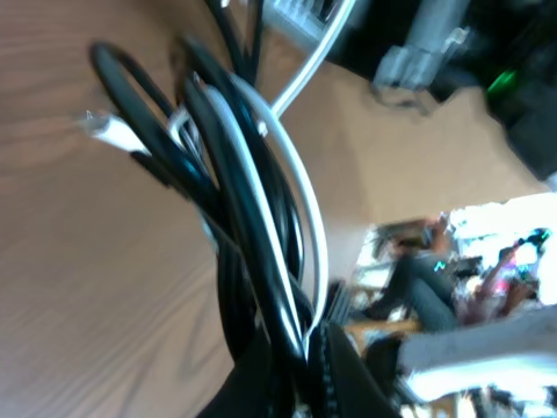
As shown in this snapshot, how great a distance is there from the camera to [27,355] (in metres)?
0.261

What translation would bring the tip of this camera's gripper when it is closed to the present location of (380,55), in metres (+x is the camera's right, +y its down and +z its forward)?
(0.042, -0.106, 0.078)

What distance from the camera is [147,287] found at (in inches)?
13.93

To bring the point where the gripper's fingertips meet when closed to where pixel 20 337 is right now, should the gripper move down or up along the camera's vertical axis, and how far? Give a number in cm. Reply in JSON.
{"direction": "down", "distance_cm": 5.1}

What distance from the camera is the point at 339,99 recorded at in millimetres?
921

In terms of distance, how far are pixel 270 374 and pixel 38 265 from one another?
26.8cm

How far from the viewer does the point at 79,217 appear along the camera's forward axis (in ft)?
1.012

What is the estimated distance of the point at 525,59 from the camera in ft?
0.708

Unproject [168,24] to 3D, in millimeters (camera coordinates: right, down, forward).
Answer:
(-124, -210, 438)

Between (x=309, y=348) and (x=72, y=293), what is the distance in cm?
27.1

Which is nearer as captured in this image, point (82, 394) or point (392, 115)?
point (82, 394)

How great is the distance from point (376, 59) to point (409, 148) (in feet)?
2.606

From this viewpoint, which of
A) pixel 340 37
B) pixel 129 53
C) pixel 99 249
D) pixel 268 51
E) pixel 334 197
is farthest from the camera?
pixel 334 197

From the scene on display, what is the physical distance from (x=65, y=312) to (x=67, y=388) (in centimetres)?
5.3

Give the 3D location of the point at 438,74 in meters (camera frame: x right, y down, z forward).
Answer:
(0.098, -0.082, 0.223)

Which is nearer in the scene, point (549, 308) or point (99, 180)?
point (99, 180)

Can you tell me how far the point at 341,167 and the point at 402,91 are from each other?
0.705m

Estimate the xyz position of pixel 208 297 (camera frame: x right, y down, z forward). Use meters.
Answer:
(-0.076, 0.097, 0.419)

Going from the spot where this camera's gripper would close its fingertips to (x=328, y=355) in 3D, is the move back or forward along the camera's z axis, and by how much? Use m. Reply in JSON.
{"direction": "back", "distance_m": 0.021}

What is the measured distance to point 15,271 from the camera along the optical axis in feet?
0.864

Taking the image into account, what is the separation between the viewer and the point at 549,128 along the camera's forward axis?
0.220 m

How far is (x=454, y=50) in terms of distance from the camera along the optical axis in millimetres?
214

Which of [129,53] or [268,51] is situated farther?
[268,51]

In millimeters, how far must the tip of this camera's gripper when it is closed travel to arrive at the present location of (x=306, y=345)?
17

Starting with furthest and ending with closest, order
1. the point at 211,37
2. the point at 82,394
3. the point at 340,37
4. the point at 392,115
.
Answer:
1. the point at 392,115
2. the point at 211,37
3. the point at 82,394
4. the point at 340,37

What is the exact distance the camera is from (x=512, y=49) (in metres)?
0.217

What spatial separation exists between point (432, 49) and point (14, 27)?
29.8cm
